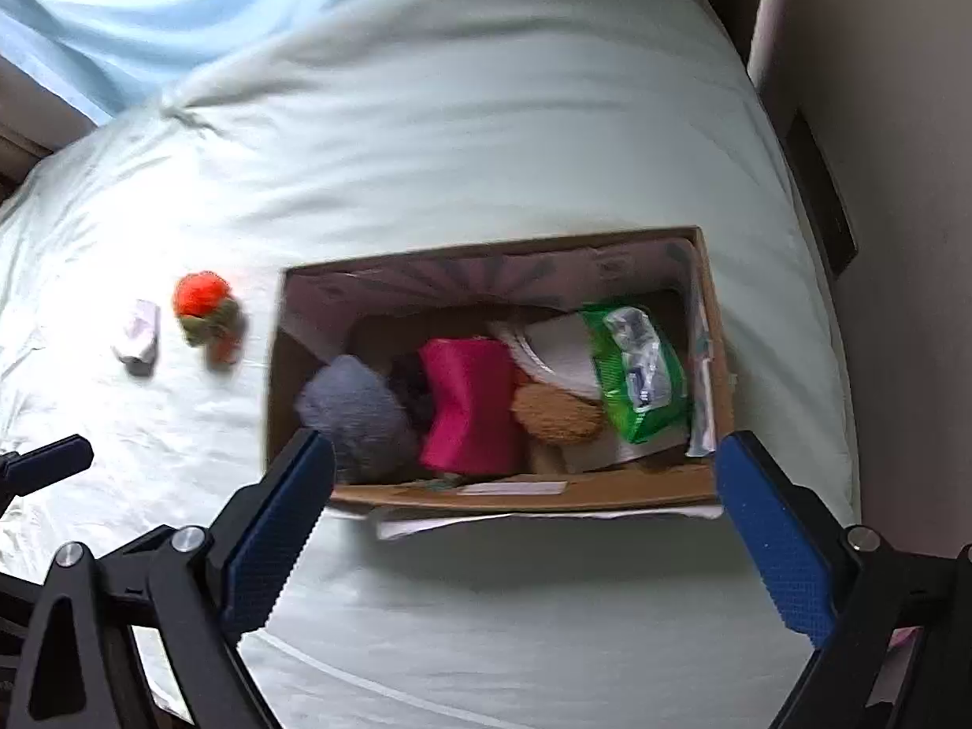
1. Is the green snack bag @ x=639, y=374 over 0.04 metres across? Return a boolean.
True
2. In the frame, is the green snack bag @ x=639, y=374 to the right or to the left of the orange pom-pom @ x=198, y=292?
Right
3. Is the green snack bag @ x=639, y=374 to the right of the box @ x=372, y=309 or to the left of it, in the image?
Right
